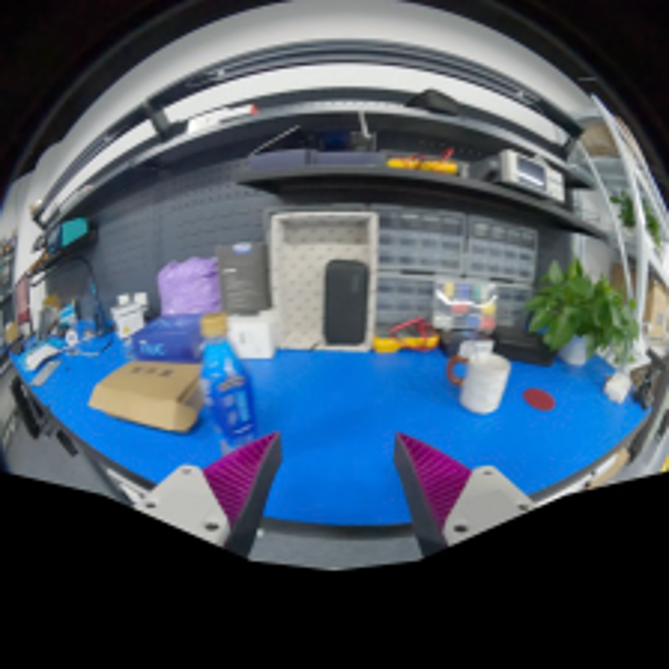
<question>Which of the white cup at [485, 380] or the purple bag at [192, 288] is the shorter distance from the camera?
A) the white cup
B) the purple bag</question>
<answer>A</answer>
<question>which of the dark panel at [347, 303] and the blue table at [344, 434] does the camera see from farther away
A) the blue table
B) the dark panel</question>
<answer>B</answer>
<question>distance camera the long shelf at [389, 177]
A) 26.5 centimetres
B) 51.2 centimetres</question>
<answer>B</answer>
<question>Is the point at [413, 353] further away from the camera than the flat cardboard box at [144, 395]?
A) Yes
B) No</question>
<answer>A</answer>
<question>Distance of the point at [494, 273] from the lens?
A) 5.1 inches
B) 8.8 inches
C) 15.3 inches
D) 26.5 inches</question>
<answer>D</answer>
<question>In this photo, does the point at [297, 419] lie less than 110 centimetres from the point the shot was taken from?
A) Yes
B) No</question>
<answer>A</answer>
